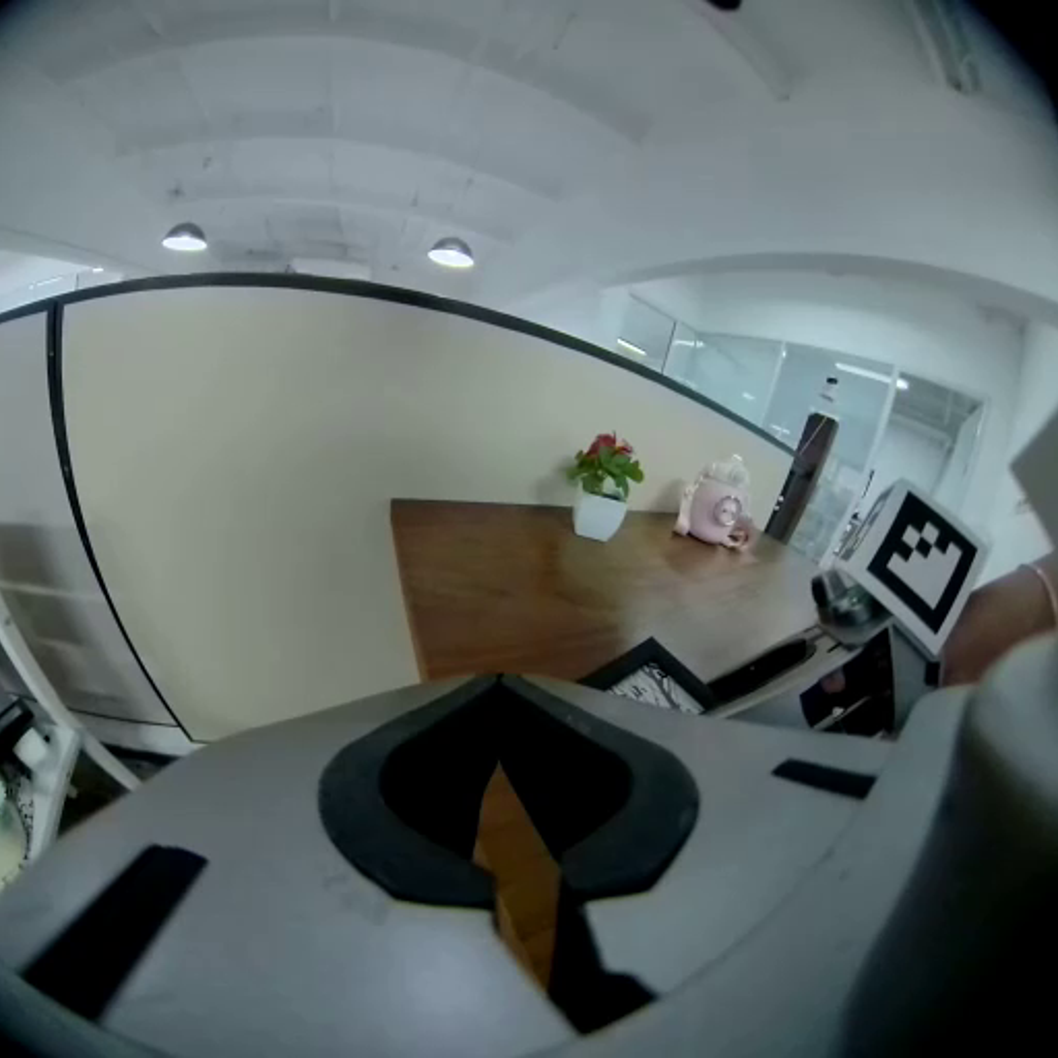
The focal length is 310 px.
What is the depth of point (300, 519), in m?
0.390
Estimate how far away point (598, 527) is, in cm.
43.1
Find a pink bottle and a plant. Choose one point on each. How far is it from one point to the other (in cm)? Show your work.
Pink bottle: pixel (716, 501), depth: about 50.0 cm
Plant: pixel (610, 457), depth: about 40.3 cm
Difference across the image: about 25.6 cm
Depth difference = 50.0 - 40.3 = 9.7 cm
Straight-line distance = sqrt(difference across the image^2 + depth difference^2) = sqrt(25.6^2 + 9.7^2) = 27.4 cm
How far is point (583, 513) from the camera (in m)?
0.425
